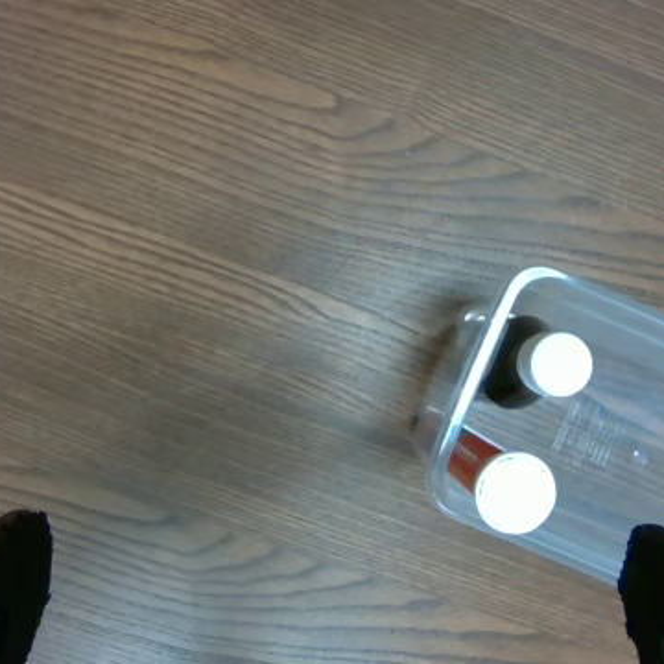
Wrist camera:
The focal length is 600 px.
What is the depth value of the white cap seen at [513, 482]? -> 24.7 cm
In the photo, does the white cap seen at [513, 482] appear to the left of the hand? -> no
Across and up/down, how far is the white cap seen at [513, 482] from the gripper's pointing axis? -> 7.4 cm right; 9.1 cm down
